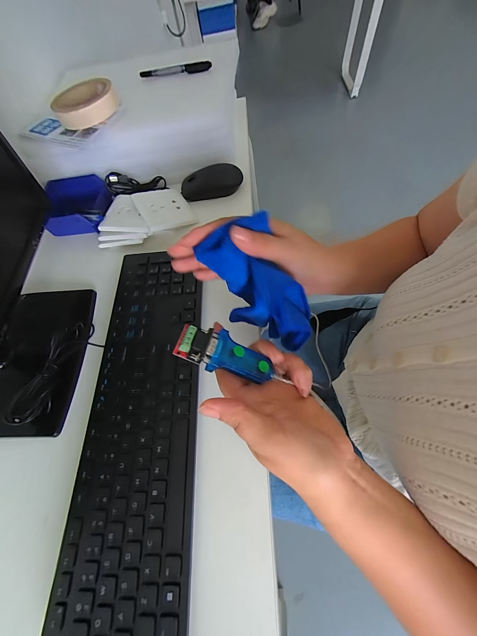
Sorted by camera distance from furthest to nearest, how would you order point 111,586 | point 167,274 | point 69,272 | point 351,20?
point 351,20
point 69,272
point 167,274
point 111,586

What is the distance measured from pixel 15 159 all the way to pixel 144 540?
0.460 metres

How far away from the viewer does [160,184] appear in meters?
0.459

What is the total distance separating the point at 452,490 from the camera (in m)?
0.171

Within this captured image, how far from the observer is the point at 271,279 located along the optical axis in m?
0.221

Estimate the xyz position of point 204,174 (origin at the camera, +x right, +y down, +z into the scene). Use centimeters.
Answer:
(-5.9, -24.9, 43.1)

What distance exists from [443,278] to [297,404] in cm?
15.9

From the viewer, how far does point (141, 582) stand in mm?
218

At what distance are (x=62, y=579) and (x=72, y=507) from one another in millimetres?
53

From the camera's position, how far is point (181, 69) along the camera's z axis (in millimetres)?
429

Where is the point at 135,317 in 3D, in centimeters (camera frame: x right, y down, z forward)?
(-13.8, 0.0, 33.4)

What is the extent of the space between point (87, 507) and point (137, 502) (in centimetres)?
5.0

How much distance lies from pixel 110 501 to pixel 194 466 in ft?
0.282

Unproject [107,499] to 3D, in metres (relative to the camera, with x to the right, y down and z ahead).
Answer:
(-0.130, 0.180, 0.247)

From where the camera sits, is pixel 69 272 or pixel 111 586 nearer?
pixel 111 586

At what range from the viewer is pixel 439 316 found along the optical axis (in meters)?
0.195

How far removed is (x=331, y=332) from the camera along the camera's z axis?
19.17 inches

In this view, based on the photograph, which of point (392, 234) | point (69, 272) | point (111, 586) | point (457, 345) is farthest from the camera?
point (69, 272)

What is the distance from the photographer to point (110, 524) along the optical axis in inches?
9.36

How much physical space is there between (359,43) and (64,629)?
2507 millimetres

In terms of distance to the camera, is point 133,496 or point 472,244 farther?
point 133,496

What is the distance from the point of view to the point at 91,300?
15.13 inches
